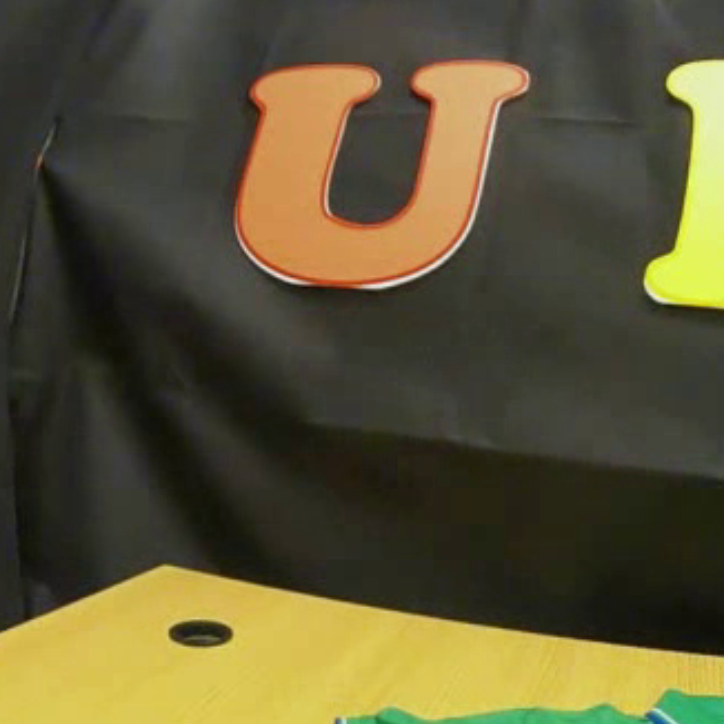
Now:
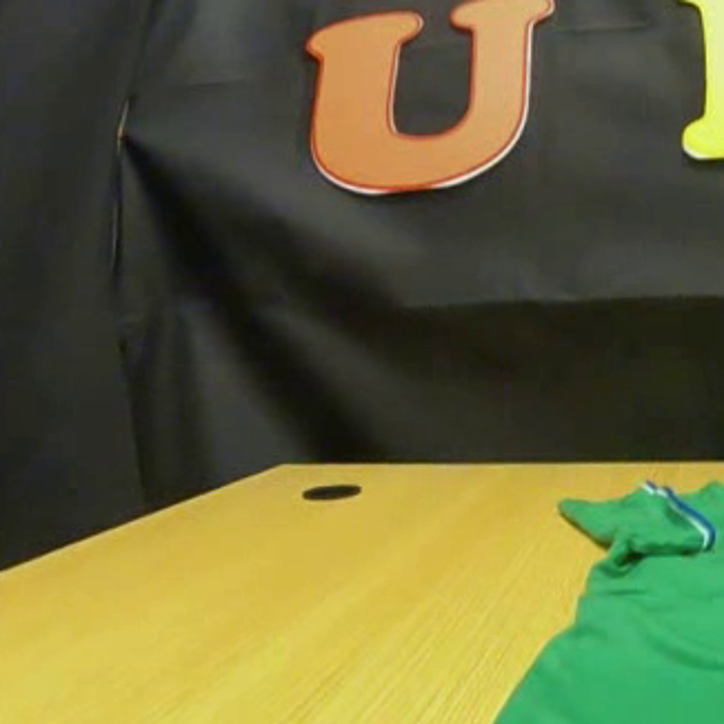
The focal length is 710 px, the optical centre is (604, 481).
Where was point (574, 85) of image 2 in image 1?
[534, 186]
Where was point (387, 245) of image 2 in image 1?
[300, 346]
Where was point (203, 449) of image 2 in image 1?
[87, 524]
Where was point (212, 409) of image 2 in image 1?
[99, 481]
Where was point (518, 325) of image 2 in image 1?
[422, 464]
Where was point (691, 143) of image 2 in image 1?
[654, 281]
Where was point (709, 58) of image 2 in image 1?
[692, 176]
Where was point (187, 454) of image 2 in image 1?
[71, 527]
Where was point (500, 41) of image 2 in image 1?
[461, 118]
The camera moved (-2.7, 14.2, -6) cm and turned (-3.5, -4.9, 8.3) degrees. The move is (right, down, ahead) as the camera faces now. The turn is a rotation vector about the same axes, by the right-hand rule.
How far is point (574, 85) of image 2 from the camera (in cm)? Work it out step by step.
Match in image 1: (534, 186)
Lens distortion: too large to triangulate
Depth ≈ 63.4 cm
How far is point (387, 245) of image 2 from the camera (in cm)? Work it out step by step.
Match in image 1: (300, 346)
Lens distortion: too large to triangulate
Depth ≈ 69.1 cm
